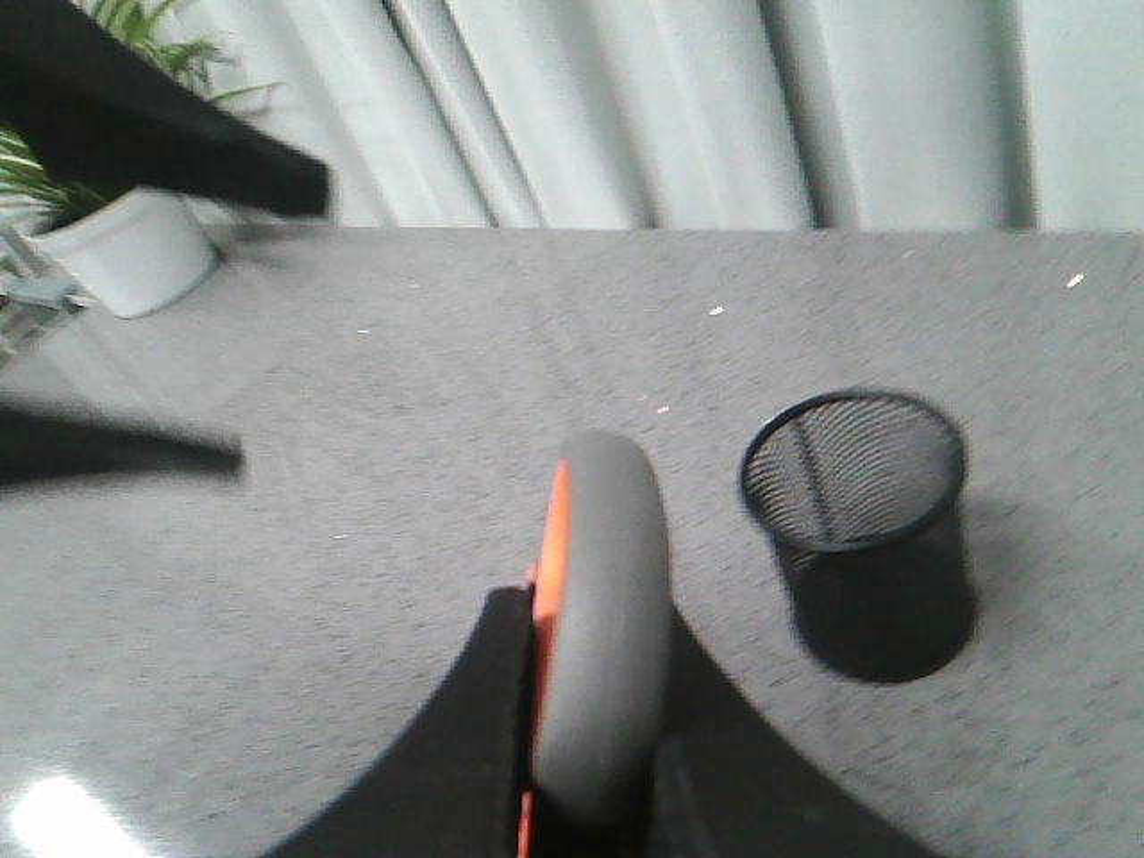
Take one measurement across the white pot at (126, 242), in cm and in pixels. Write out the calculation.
Actual span ≈ 12.9 cm
Edges: (105, 208), (153, 312)
Span in pixels = sqrt((153 - 105)^2 + (312 - 208)^2) = 115 px
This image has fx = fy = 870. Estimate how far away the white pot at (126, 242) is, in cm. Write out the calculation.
Distance from the camera = focal length * actual span / span in pixels = 870 * 12.9 / 115 = 97.6 cm
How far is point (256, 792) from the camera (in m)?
0.461
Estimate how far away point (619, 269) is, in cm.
73.1
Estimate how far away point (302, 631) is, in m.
0.541
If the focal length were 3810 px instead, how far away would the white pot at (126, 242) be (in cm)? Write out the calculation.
Distance from the camera = focal length * actual span / span in pixels = 3810 * 12.9 / 115 = 427.4 cm
